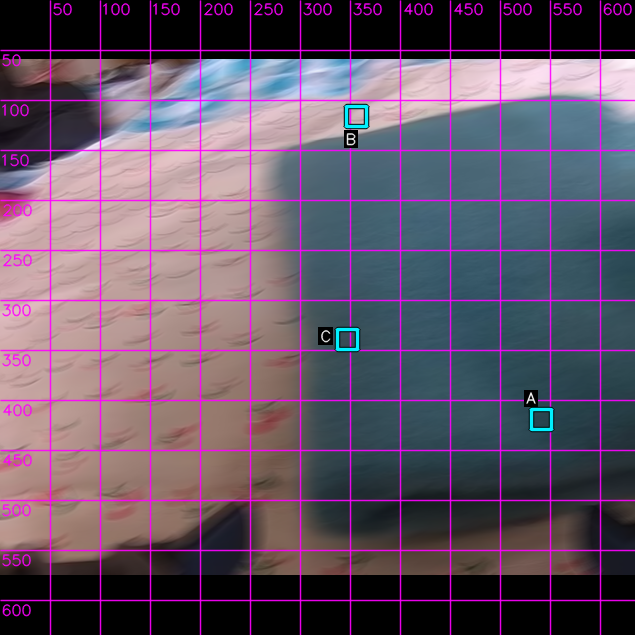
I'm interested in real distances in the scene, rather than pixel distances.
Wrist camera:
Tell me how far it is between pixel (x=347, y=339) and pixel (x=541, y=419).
2.6 inches
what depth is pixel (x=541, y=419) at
5.7 inches
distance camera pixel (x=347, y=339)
6.9 inches
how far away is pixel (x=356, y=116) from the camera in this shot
19.3 inches
